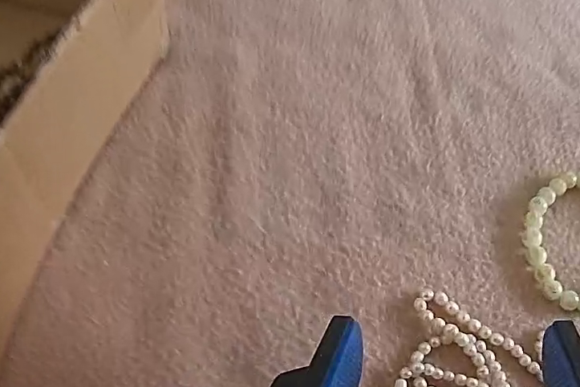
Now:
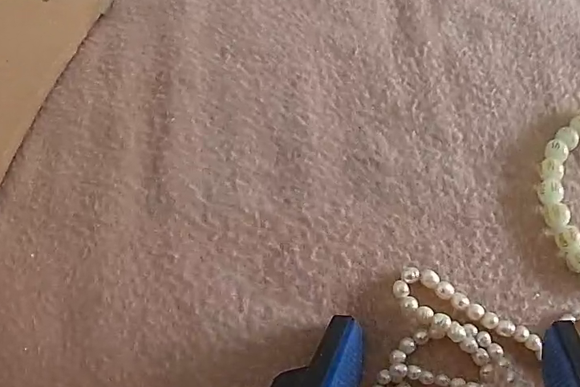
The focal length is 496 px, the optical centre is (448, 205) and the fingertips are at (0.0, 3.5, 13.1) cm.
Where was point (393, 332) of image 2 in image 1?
[413, 337]
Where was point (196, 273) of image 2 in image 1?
[257, 286]
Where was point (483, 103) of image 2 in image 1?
[481, 165]
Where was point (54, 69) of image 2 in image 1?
[122, 105]
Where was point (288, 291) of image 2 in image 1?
[331, 303]
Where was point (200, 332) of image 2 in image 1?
[261, 333]
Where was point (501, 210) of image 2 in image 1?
[494, 250]
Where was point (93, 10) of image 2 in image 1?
[155, 56]
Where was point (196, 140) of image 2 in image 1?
[254, 180]
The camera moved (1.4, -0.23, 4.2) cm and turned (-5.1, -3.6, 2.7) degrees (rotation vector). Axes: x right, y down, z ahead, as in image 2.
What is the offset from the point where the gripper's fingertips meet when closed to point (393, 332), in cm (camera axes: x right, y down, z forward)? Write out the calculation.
Same point in image 1: (413, 337)
Lens distortion: small
With the camera's turn undone = (413, 337) rotated by (5.1, 3.6, -2.7) degrees = (450, 291)
Disparity in x = 450 - 393 = 57 px
Pixels from centre = 450 - 448 = 2 px
Depth = (focal length · move right - pixels from centre · move ahead) / disparity = (496 · 1.4 - 2 · 4.2) / 57 = (694.4 - 8.4) / 57 = 686 / 57 = 12.0 cm
Right of the camera = (x - centre x) · depth / focal length = (393 - 448) · 12.0 / 496 = -1.3 cm
Down from the camera = (y - centre y) · depth / focal length = (332 - 205) · 12.0 / 496 = 3.1 cm
From the fingertips = (right, down, depth) - fingertips = (-1.3, 3.1, 12.0) - (0.0, 3.5, 13.1) = (-1.3, -0.4, -1.1) cm
Would closing now pinch that exact spot? yes
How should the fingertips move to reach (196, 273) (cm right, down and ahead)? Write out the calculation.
Same point in image 1: (257, 286)
Lens distortion: too large to triangulate
Estimated depth ≈ 11.8 cm
Right of the camera ≈ -6.7 cm
Down from the camera ≈ 1.8 cm
From the fingertips = (right, down, depth) - fingertips = (-6.7, 1.8, 11.8) - (0.0, 3.5, 13.1) = (-6.7, -1.7, -1.3) cm
Would closing now pinch that exact spot? no
